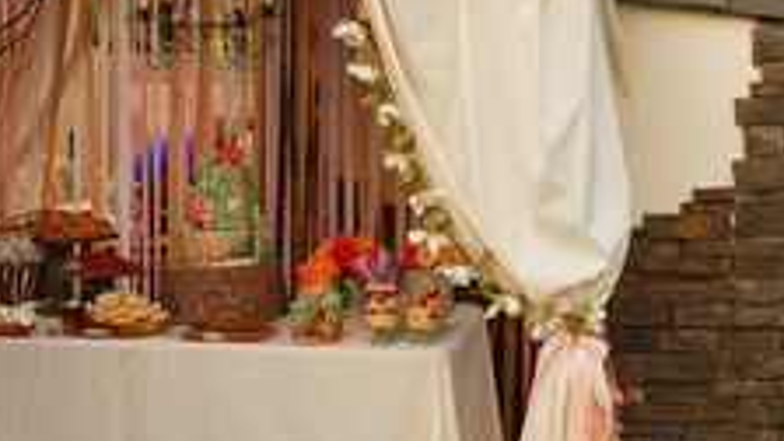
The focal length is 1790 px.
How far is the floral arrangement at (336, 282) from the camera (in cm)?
549.2
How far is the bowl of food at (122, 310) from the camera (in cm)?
557.4
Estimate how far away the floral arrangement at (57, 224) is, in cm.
621.9
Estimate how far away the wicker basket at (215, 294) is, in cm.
551.2
